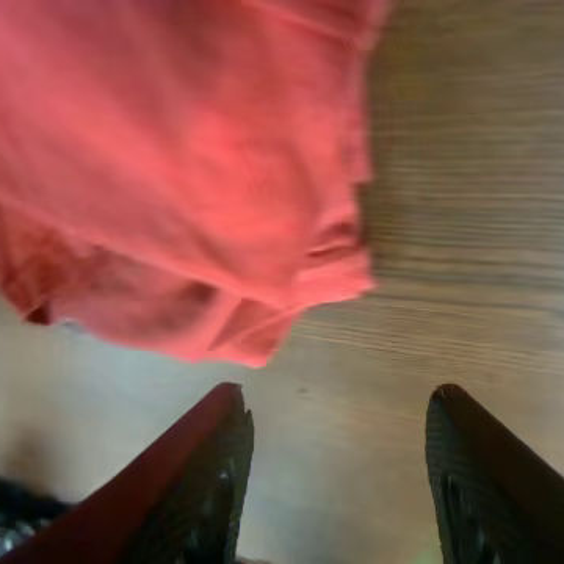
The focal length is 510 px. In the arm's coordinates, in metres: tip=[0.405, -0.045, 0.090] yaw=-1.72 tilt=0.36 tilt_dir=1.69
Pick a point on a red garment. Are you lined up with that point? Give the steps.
Red garment: at (102, 148)
Spot straight below the gripper: (440, 240)
Offset right in the picture ≈ -0.088 m
Offset up in the picture ≈ 0.038 m
Picture right, in the arm's axes = (cos(yaw), sin(yaw)) = (cos(-1.72), sin(-1.72)) = (-0.149, -0.989)
Picture up, in the arm's axes = (-sin(yaw), cos(yaw)) = (0.989, -0.149)
Move = offset right * picture right + offset up * picture up = -0.088 * (-0.149, -0.989) + 0.038 * (0.989, -0.149) = (0.051, 0.081) m
New position = tip + move = (0.405, -0.045) + (0.051, 0.081) = (0.456, 0.036) m
Length of the move = sqrt(0.051^2 + 0.081^2) = 0.096 m
Lined up (within 0.02 m)? 0.096 >= 0.02, so no
